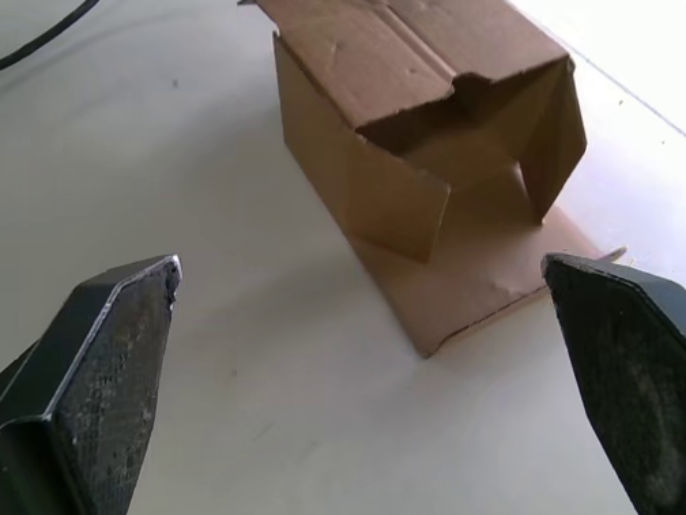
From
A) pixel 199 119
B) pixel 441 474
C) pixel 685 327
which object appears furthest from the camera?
pixel 199 119

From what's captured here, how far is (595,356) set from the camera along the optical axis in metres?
0.09

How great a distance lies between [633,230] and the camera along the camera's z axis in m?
0.24

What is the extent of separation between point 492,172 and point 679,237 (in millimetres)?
87

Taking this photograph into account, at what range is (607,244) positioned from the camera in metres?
0.24

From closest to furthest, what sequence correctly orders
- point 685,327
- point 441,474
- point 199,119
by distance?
point 685,327 → point 441,474 → point 199,119

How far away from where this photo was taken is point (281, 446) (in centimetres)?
18.4

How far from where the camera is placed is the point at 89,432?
6.4cm

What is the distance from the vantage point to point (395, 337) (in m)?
0.21

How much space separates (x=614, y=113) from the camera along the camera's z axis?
0.948ft

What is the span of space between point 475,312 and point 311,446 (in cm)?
8.2

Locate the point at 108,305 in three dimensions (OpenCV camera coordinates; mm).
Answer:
(-32, 7, 70)

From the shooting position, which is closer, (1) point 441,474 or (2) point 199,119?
(1) point 441,474

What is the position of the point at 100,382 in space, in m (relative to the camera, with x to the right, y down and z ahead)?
(-0.031, 0.016, 0.067)

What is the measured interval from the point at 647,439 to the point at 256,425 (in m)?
0.14

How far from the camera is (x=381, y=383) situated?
199 mm

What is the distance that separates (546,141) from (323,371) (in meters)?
0.14

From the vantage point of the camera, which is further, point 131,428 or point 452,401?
point 452,401

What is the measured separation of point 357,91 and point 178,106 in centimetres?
12.3

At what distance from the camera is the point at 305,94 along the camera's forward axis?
21.3 cm

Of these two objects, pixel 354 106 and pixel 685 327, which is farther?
pixel 354 106

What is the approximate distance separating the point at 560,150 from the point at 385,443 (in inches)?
5.48

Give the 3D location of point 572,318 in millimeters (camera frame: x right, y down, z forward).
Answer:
(39, 10, 93)
